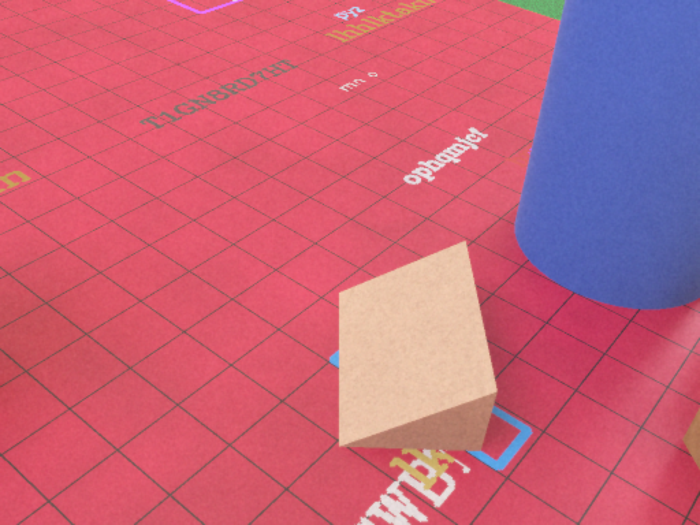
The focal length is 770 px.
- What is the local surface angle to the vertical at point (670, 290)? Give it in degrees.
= 1
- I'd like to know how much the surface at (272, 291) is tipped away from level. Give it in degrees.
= 0
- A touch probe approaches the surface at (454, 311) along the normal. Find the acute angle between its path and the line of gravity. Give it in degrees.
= 32
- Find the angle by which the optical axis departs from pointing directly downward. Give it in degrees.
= 51
